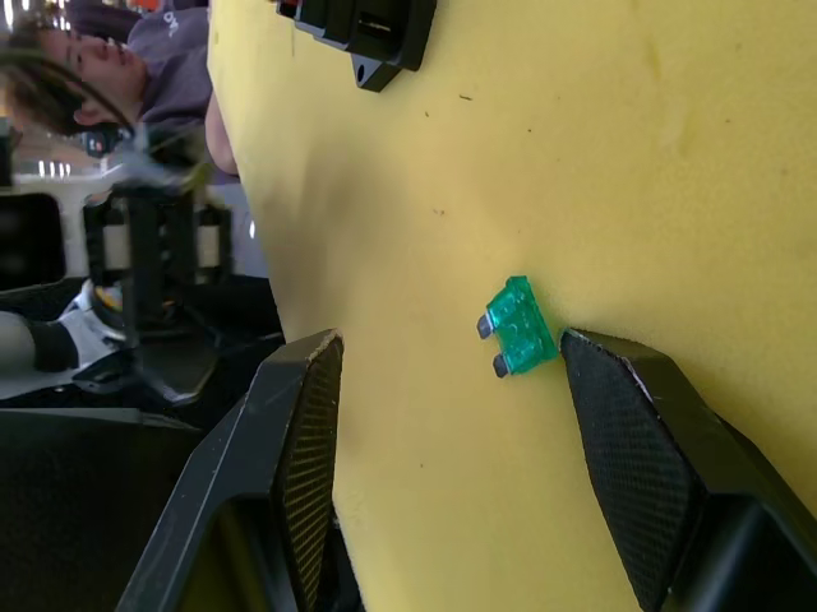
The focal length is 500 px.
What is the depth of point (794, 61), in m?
0.07
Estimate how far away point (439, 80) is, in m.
0.14
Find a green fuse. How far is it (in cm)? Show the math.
Location: (512, 318)
Edge pixels: (498, 294), (530, 369)
Span in the image = sqrt((530 - 498)^2 + (369 - 294)^2) = 82 px
Physical span ≈ 1.8 cm
Depth = focal length * physical span / span in the image = 500 * 1.8 / 82 = 11.0 cm
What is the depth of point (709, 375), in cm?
7.5
